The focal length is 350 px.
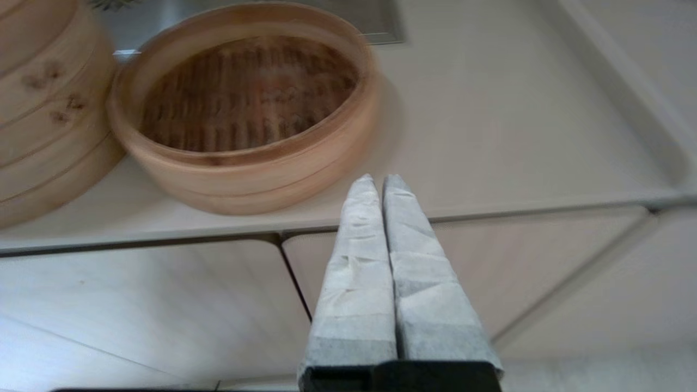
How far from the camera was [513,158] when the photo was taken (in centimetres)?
38.9

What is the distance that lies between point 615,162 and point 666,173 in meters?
0.048

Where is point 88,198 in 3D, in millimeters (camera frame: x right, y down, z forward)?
(-280, -1, 370)

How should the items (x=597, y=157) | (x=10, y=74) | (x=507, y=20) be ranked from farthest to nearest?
(x=507, y=20), (x=597, y=157), (x=10, y=74)

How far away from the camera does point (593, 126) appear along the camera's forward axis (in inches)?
16.19

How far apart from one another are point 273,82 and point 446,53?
0.832 feet

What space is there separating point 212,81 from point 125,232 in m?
0.204

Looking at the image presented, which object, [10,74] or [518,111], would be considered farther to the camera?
[518,111]

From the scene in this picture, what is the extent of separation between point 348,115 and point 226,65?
224mm

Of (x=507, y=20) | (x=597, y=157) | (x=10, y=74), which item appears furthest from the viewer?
(x=507, y=20)

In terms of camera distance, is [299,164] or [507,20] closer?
[299,164]

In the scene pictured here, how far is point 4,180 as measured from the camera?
0.313m

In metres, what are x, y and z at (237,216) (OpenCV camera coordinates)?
(-0.113, 0.017, 0.347)

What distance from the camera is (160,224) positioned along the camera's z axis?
34.9 cm

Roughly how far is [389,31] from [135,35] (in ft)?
1.351

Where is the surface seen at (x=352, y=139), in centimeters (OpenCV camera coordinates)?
(0.2, -5.9, 34.5)

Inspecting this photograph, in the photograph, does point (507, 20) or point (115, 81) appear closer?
point (115, 81)

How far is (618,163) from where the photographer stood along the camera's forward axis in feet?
1.247

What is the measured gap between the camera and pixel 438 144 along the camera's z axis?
40.6 centimetres

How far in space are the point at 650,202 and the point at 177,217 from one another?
494 millimetres

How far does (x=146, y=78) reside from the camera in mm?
411

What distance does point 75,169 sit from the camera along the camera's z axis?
1.164 ft

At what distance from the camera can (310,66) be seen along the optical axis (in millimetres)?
445
